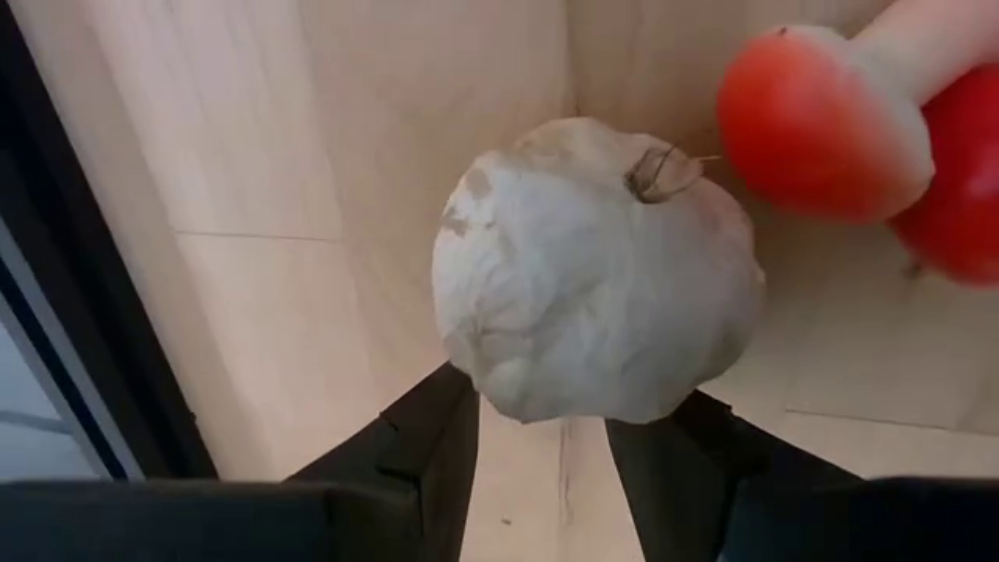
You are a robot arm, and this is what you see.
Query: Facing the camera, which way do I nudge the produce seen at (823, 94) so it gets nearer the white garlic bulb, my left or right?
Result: right
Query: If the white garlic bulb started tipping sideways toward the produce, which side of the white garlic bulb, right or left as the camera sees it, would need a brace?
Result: right
